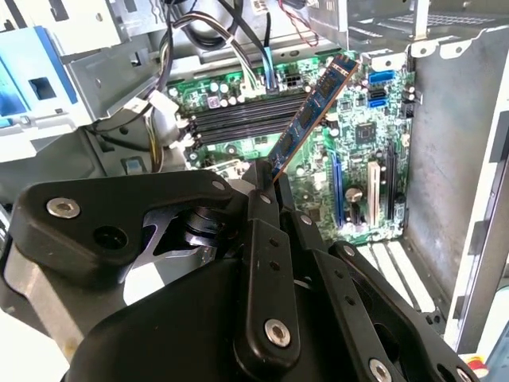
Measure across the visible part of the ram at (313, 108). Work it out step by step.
Real size: about 5.8 cm
Opposite edges: (273, 167), (349, 57)
Apparent size = sqrt((349 - 273)^2 + (167 - 57)^2) = 134 px
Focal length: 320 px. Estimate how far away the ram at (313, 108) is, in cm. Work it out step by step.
Distance from the camera = focal length * real size / apparent size = 320 * 5.8 / 134 = 13.9 cm
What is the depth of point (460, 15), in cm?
21.6
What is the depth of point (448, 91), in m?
0.259
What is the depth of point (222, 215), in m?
0.110
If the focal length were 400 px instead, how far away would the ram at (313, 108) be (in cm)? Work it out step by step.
Distance from the camera = focal length * real size / apparent size = 400 * 5.8 / 134 = 17.3 cm
